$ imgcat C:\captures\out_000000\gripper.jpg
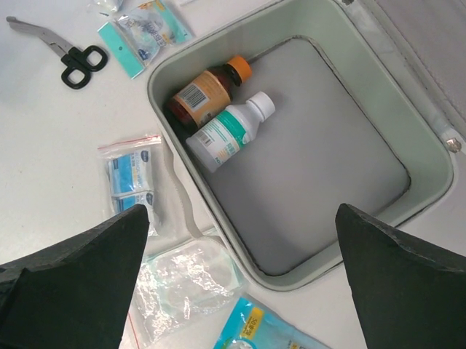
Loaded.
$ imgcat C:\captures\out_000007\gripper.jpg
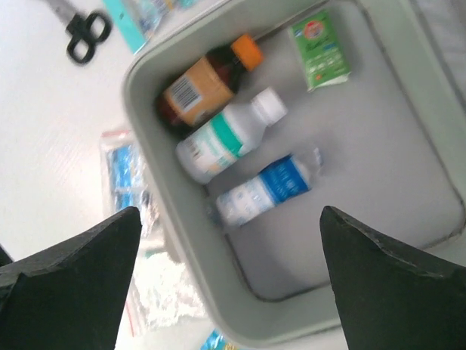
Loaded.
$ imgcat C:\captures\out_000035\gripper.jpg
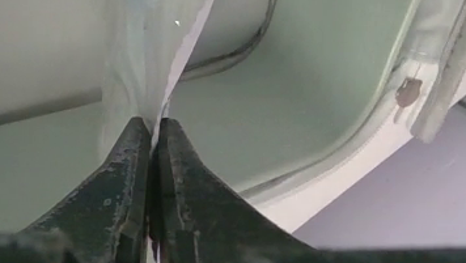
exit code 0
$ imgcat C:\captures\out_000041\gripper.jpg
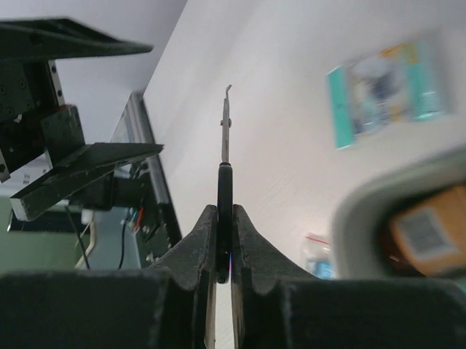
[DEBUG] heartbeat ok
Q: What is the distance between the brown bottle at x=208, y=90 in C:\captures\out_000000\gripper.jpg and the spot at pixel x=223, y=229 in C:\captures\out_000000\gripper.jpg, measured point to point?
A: distance from the brown bottle at x=208, y=90 in C:\captures\out_000000\gripper.jpg to the spot at pixel x=223, y=229 in C:\captures\out_000000\gripper.jpg is roughly 0.150 m
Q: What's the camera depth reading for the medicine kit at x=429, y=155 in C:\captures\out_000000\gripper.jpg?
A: Relative to the camera, the medicine kit at x=429, y=155 in C:\captures\out_000000\gripper.jpg sits at a depth of 0.299 m.
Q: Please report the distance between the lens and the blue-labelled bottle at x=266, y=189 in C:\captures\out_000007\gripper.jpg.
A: The scene depth at the blue-labelled bottle at x=266, y=189 in C:\captures\out_000007\gripper.jpg is 0.278 m.
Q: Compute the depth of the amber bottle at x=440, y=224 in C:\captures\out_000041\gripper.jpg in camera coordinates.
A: The camera is separated from the amber bottle at x=440, y=224 in C:\captures\out_000041\gripper.jpg by 0.181 m.
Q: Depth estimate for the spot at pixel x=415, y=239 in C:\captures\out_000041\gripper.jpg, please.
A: The camera is separated from the spot at pixel x=415, y=239 in C:\captures\out_000041\gripper.jpg by 0.190 m.
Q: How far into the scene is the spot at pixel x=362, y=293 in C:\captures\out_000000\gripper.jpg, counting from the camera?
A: Judging by eye, the spot at pixel x=362, y=293 in C:\captures\out_000000\gripper.jpg is 0.115 m from the camera.
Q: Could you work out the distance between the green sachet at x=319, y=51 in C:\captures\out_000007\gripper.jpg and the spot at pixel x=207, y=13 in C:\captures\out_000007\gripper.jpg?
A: The distance from the green sachet at x=319, y=51 in C:\captures\out_000007\gripper.jpg to the spot at pixel x=207, y=13 in C:\captures\out_000007\gripper.jpg is 0.097 m.
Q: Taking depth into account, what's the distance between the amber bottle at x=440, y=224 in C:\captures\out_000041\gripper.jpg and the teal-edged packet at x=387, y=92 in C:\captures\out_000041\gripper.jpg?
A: The 3D distance between the amber bottle at x=440, y=224 in C:\captures\out_000041\gripper.jpg and the teal-edged packet at x=387, y=92 in C:\captures\out_000041\gripper.jpg comes to 0.120 m.
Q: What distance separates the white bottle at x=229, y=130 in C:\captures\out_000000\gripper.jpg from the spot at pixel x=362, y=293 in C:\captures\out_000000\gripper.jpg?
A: Measured point to point, the white bottle at x=229, y=130 in C:\captures\out_000000\gripper.jpg and the spot at pixel x=362, y=293 in C:\captures\out_000000\gripper.jpg are 0.231 m apart.
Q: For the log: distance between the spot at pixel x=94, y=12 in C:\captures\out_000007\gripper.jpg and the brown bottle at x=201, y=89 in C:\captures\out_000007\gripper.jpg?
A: The distance of the spot at pixel x=94, y=12 in C:\captures\out_000007\gripper.jpg from the brown bottle at x=201, y=89 in C:\captures\out_000007\gripper.jpg is about 0.185 m.
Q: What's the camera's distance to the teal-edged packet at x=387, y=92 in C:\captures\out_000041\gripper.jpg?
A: The camera sees the teal-edged packet at x=387, y=92 in C:\captures\out_000041\gripper.jpg at a depth of 0.253 m.
